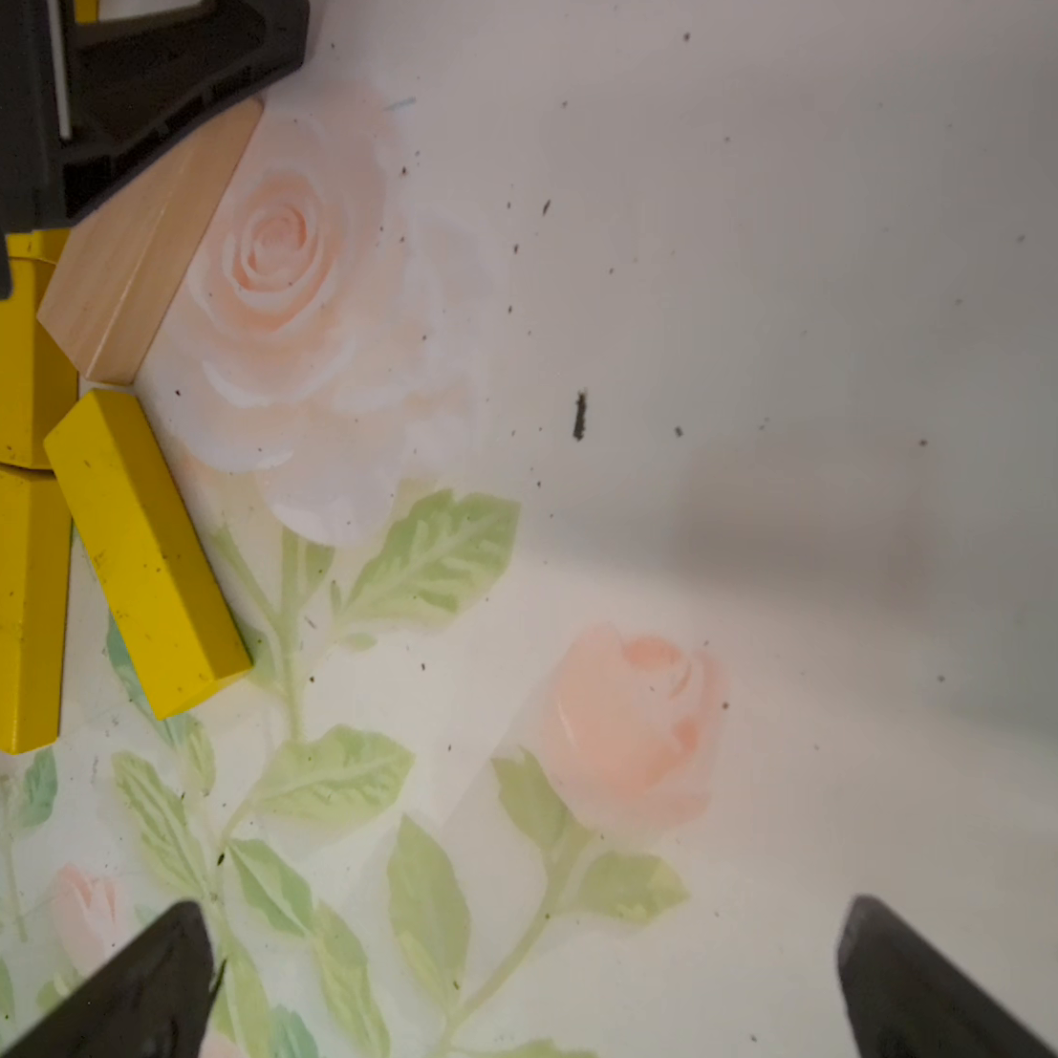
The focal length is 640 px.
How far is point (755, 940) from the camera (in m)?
0.147
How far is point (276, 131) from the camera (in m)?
0.179
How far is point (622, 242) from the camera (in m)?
0.145
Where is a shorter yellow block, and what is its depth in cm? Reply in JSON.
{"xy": [121, 493], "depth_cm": 19.2}
